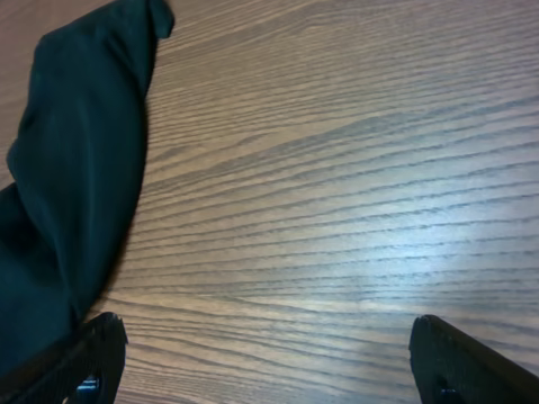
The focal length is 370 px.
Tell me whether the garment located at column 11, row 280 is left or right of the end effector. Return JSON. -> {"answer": "left"}
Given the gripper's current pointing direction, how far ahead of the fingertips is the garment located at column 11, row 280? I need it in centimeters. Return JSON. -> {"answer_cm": 17.1}
